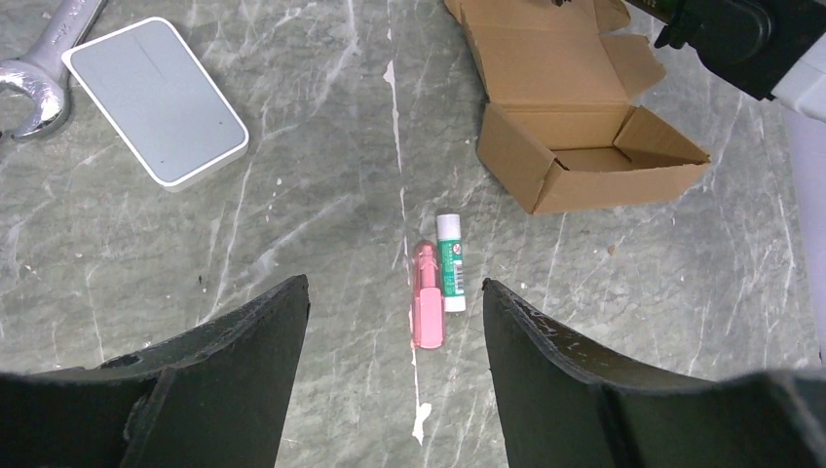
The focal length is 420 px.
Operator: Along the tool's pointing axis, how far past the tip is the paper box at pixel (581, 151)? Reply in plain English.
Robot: About 10.4 inches.
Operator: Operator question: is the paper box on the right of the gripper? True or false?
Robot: True
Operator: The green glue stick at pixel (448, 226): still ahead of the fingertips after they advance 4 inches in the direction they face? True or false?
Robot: True
